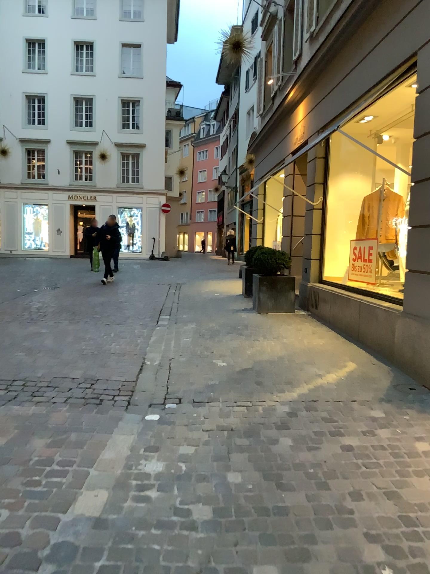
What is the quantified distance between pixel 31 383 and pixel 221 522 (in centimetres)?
226

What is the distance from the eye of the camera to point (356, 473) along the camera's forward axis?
98.2 inches

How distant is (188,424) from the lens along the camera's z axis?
315 cm

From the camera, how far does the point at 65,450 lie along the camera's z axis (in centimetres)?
266

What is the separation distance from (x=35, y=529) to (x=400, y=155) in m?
4.10

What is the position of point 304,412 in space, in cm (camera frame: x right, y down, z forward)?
(64, 93, 336)

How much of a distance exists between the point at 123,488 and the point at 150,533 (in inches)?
15.0

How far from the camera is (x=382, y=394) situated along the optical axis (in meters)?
3.73

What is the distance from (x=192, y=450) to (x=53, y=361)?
2.14m

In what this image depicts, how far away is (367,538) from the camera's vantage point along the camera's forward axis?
1.97 metres

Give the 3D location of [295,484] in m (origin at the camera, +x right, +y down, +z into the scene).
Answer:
(0.41, 1.02, 2.39)

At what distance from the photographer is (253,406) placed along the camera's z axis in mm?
3492

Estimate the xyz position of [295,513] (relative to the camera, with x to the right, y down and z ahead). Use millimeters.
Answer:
(366, 1044, 2143)

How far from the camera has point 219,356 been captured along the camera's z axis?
478 centimetres

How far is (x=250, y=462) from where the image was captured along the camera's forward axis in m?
2.63

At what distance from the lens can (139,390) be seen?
12.3 ft
